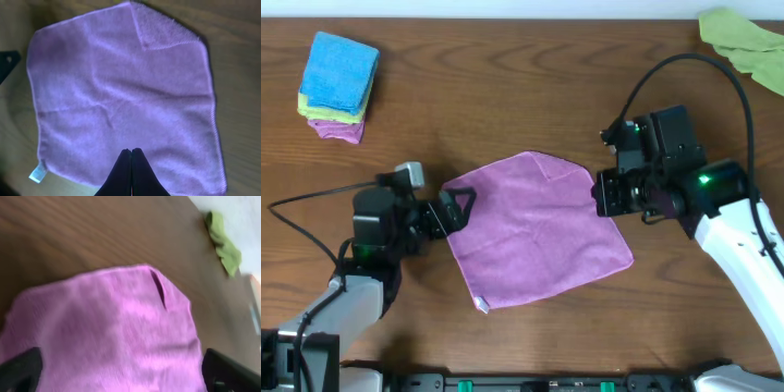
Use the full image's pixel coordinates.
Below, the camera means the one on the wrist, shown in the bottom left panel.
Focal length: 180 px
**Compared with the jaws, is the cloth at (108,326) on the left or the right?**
Pretty sure it's left.

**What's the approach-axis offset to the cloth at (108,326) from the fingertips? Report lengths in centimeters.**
8.6 cm from the fingertips.

